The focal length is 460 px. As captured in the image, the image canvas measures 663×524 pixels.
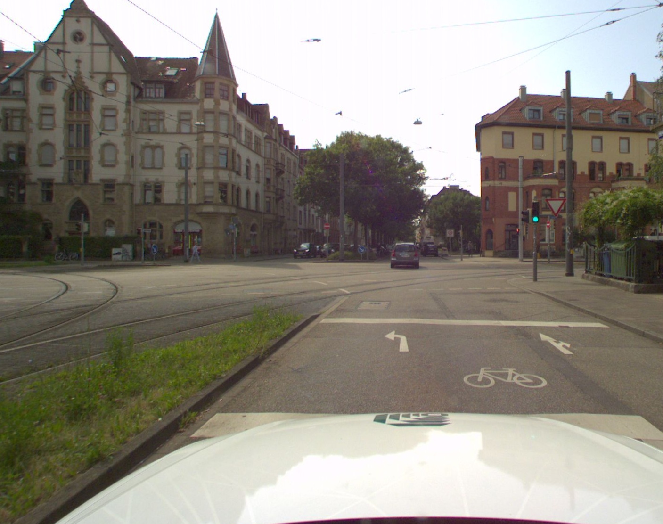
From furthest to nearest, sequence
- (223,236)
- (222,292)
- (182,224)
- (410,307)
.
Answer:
(223,236)
(182,224)
(222,292)
(410,307)

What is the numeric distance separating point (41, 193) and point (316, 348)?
167 feet

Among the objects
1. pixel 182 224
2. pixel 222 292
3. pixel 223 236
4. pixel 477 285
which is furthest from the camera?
pixel 223 236

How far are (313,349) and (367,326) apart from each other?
176 centimetres

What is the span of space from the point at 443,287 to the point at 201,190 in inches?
1462

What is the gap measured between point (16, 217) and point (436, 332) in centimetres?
4952

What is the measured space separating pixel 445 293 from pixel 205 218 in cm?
3844

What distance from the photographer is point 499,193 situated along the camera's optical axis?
46921 millimetres

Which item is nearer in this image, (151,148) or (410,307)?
(410,307)

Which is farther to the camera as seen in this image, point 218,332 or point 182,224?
point 182,224

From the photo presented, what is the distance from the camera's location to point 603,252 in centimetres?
1470

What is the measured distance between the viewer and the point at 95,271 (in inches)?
1092

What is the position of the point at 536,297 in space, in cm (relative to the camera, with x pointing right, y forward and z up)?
(587, 1236, -102)

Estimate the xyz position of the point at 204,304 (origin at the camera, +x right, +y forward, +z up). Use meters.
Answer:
(-3.02, 11.97, -1.01)

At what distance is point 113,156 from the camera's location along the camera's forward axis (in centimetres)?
4807

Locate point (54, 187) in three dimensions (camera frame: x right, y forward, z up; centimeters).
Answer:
(-2592, 4851, 718)

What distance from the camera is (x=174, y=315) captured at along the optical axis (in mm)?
10233

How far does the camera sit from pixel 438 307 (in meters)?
10.5

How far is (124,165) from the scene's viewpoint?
157 feet

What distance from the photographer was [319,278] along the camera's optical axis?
1988 cm

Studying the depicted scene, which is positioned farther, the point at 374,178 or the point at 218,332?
the point at 374,178

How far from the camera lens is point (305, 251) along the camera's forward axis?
53.5 meters

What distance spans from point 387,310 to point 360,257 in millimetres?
36229
